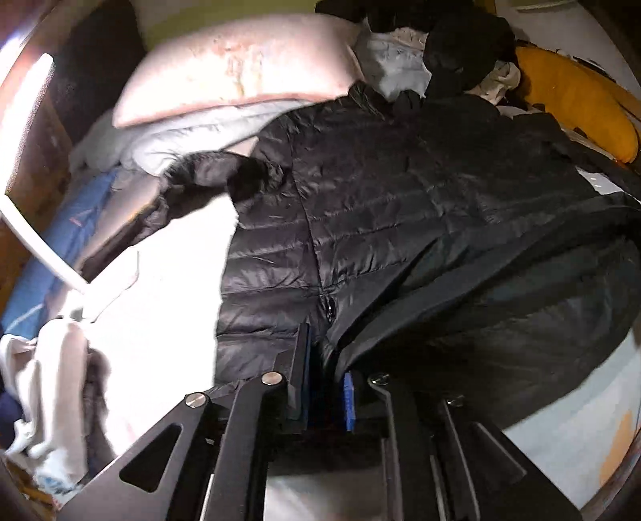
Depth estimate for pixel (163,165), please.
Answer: 54.6 centimetres
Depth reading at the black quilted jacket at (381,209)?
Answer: 23.2 centimetres
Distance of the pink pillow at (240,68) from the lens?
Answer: 43.4 centimetres
